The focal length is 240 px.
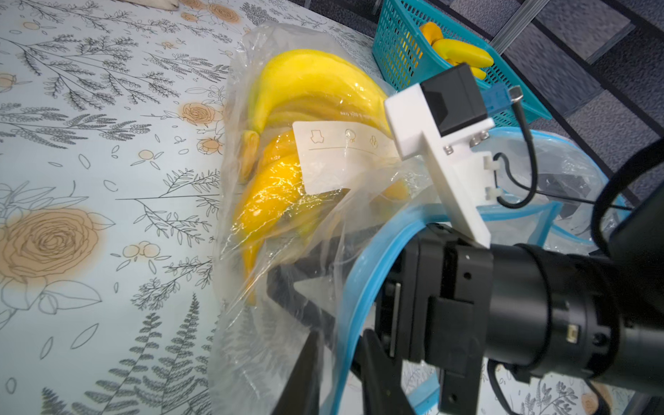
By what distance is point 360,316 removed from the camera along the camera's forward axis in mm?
92

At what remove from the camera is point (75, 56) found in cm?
21.1

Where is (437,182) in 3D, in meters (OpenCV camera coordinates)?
(0.052, -0.012, 0.116)

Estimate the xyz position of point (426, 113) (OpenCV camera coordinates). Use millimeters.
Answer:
(46, -43, 115)

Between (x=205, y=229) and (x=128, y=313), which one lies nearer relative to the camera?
(x=128, y=313)

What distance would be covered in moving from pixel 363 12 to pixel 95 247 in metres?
0.631

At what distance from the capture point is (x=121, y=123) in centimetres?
19.8

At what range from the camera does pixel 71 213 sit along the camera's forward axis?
0.156 metres

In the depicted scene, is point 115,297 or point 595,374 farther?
point 115,297

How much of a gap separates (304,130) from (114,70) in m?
0.187

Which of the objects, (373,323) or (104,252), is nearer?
(373,323)

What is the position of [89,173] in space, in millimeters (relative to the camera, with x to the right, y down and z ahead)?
(-168, -22, 171)

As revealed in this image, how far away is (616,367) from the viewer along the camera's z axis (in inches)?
3.76

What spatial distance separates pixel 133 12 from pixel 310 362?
1.232 feet

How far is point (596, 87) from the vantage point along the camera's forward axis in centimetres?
51.5

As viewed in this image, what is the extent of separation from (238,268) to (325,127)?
11.7cm

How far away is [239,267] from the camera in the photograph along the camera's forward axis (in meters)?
0.167

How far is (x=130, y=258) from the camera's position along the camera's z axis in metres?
0.157

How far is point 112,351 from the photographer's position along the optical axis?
0.436ft

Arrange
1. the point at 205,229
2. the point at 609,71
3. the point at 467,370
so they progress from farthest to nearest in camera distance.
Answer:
1. the point at 609,71
2. the point at 205,229
3. the point at 467,370

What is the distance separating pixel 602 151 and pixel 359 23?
60.2 centimetres

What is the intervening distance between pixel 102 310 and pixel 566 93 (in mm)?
868

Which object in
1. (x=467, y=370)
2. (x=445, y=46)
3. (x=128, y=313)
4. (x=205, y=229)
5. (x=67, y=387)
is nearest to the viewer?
(x=467, y=370)
